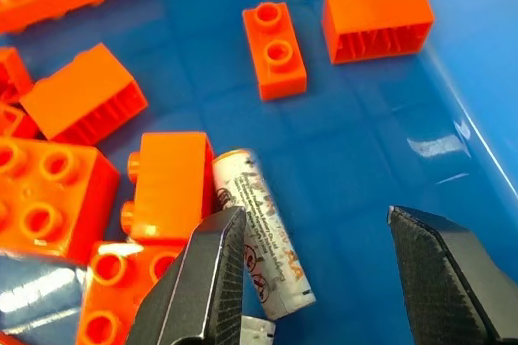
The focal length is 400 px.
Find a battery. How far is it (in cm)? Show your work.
Pixel: (277, 273)
Endpoints: (227, 153), (292, 311)
Size in the image = √((292 − 227)² + (311 − 153)²) = 171 px
Physical size ≈ 5.0 cm
Distance = focal length × physical size ÷ size in the image = 400 × 5.0 ÷ 171 = 11.7 cm
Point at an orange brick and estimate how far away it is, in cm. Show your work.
Pixel: (39, 200)
Endpoints: (27, 254), (48, 142)
Size in the image = √((48 − 27)² + (254 − 142)²) = 114 px
Physical size ≈ 3.3 cm
Distance = focal length × physical size ÷ size in the image = 400 × 3.3 ÷ 114 = 11.6 cm
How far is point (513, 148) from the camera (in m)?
0.129
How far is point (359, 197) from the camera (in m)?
0.127
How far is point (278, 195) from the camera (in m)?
0.130
